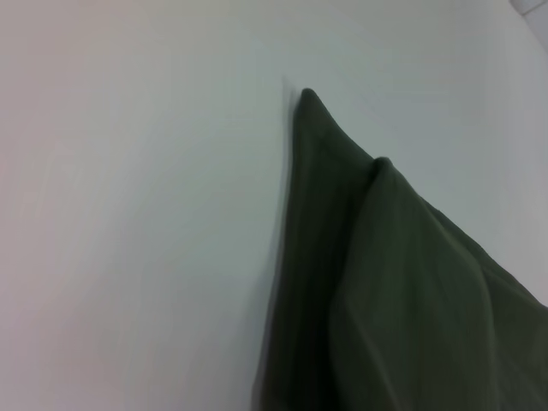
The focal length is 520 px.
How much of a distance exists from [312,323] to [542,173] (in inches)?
19.41

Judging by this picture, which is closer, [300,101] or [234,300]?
[234,300]

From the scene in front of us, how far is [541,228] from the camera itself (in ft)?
1.741

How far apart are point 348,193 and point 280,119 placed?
0.181 feet

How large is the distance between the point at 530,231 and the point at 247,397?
40.1 cm

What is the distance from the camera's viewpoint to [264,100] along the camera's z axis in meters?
0.280

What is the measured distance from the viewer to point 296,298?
0.761 feet

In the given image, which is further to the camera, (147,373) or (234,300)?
(234,300)

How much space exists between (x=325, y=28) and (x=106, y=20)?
18.2 cm

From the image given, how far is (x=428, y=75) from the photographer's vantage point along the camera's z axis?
467mm

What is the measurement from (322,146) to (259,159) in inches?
1.91

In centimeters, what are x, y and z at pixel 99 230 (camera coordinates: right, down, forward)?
(-5.8, 0.7, 18.1)

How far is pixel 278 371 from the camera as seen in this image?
0.213m

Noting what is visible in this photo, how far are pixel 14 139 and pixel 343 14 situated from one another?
28.5cm

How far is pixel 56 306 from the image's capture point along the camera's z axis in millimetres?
162

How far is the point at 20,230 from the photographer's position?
0.163 m

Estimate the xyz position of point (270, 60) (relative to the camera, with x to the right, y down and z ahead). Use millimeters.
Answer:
(1, -85, 298)

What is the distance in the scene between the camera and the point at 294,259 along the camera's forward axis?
24.2 cm

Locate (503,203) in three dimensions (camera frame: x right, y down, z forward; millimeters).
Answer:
(213, -5, 479)

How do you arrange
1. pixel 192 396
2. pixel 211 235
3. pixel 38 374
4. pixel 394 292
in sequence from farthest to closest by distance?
pixel 394 292 → pixel 211 235 → pixel 192 396 → pixel 38 374

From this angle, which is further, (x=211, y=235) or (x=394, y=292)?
(x=394, y=292)

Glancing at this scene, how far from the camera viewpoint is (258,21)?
305mm

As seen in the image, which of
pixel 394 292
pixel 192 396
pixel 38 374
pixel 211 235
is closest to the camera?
pixel 38 374
